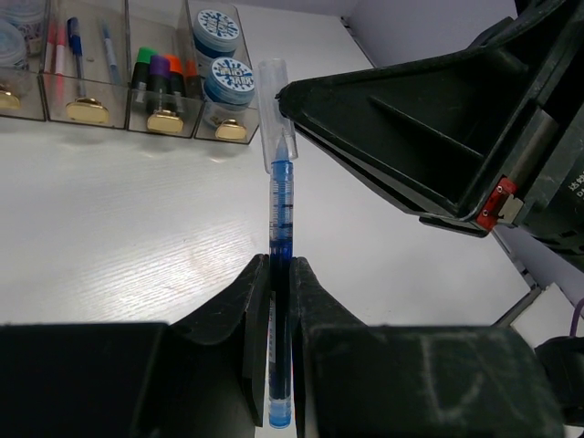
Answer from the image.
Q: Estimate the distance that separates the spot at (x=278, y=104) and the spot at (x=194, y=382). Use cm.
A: approx 11.7 cm
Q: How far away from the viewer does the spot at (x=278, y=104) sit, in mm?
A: The depth is 142 mm.
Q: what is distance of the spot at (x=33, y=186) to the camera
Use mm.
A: 347 mm or so.
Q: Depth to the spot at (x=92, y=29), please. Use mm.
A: The camera is 474 mm from the spot at (x=92, y=29).
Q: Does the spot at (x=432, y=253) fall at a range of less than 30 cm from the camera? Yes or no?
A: No
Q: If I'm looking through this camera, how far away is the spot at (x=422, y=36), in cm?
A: Estimated at 72.9 cm.
